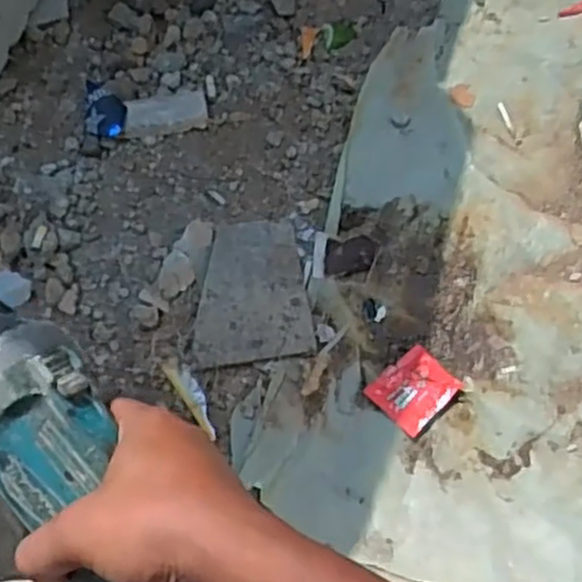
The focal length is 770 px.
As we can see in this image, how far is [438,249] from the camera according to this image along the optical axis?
78.1 centimetres

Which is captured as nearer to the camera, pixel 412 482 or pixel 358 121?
pixel 412 482

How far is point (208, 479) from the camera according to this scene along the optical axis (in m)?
0.334

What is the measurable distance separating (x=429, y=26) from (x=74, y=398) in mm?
665

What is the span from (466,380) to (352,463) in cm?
13.7

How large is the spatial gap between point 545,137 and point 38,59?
55.8 cm

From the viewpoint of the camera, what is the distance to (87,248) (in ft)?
2.596

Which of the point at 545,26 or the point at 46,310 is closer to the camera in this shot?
the point at 46,310

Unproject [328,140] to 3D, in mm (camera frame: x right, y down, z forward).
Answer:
(39, -158, 826)

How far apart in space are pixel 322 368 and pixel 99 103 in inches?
15.00

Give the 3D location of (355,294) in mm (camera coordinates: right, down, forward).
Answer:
(64, 3, 765)

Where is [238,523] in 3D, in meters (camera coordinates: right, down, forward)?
(-0.022, 0.097, 0.317)

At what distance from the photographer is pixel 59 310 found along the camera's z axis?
0.762m

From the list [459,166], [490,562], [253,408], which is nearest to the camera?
[490,562]

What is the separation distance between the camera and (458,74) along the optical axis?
0.849 metres

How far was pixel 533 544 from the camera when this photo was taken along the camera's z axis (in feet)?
2.139

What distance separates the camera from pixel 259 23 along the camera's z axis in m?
0.902

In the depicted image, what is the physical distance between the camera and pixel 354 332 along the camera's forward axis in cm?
74.8

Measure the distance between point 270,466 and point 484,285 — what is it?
277 mm

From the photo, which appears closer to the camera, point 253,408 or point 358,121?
point 253,408

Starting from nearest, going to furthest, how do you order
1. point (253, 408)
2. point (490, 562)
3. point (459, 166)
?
1. point (490, 562)
2. point (253, 408)
3. point (459, 166)

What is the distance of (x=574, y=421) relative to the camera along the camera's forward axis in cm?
70.3

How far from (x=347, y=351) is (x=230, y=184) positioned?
219 millimetres
